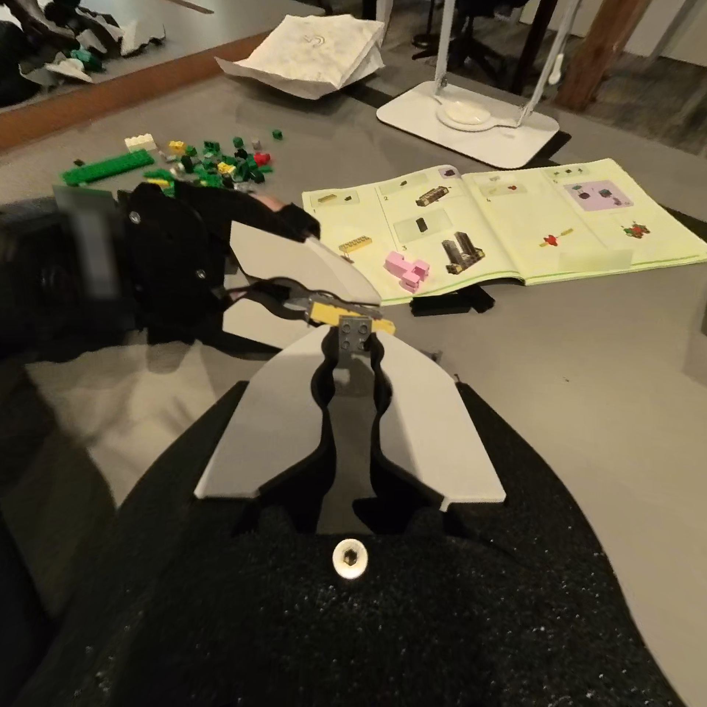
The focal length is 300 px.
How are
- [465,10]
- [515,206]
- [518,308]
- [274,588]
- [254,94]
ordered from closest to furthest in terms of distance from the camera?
[274,588] → [518,308] → [515,206] → [254,94] → [465,10]

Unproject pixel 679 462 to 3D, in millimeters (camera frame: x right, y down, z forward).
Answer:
(219, 73, 199)

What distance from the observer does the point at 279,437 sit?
7.5 cm

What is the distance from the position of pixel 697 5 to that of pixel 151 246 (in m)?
3.97

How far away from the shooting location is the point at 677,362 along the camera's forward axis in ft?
0.78

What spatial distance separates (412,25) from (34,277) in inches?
147.81

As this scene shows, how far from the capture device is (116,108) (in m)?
0.44

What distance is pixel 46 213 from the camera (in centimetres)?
11.8

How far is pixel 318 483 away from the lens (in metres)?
0.07

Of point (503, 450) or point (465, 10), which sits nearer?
point (503, 450)

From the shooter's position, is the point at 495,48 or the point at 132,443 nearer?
the point at 132,443

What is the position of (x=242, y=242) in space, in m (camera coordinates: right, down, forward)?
(-0.062, -0.061, 0.164)

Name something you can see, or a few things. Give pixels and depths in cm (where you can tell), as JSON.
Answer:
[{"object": "yellow plate", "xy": [377, 325]}, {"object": "paper bag", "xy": [313, 53], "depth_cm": 42.4}, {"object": "grey table", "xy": [535, 382], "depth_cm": 22.8}, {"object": "open instruction booklet", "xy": [497, 222], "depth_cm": 31.5}, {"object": "grey studded plate", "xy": [354, 333], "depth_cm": 14.3}]

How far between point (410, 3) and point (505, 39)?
3.570 ft

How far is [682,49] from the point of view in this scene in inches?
87.81

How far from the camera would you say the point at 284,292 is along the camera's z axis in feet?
0.68

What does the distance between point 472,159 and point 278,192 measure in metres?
0.25

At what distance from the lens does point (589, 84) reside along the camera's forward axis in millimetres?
1725
